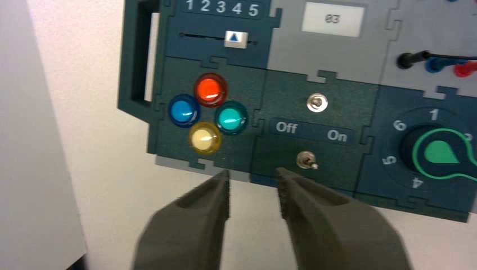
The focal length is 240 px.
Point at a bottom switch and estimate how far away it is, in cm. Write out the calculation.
Position in the image: (305, 161)
Opposite edges: (296, 160), (315, 160)
Apparent size = 315 - 296 = 19 px
Actual size ≈ 1.8 cm
Depth = focal length × actual size / apparent size = 240 × 1.8 / 19 = 22.7 cm
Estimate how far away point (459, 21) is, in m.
0.190
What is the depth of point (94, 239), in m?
0.393
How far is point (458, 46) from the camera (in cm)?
19.2
